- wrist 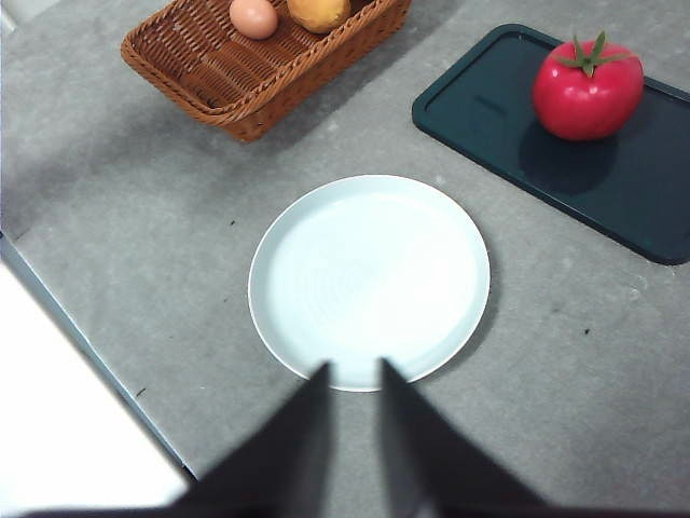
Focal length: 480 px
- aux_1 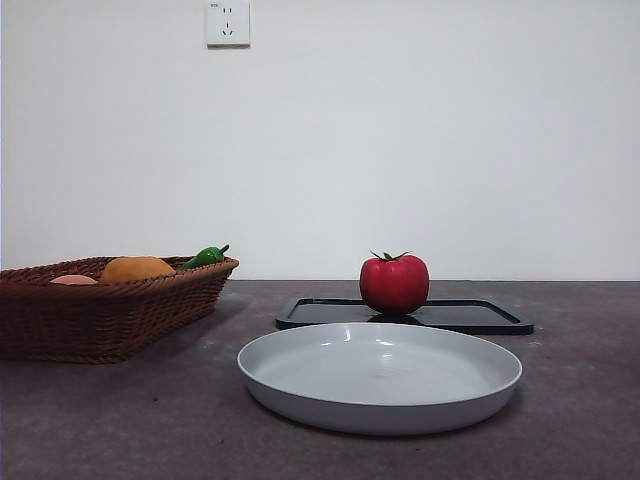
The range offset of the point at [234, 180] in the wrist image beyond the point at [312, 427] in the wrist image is 37.4 cm.
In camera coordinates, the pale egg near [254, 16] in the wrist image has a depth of 50.8 cm.
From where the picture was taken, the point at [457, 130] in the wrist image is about 44.5 cm away.
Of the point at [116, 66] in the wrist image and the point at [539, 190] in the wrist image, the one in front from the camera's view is the point at [539, 190] in the wrist image.
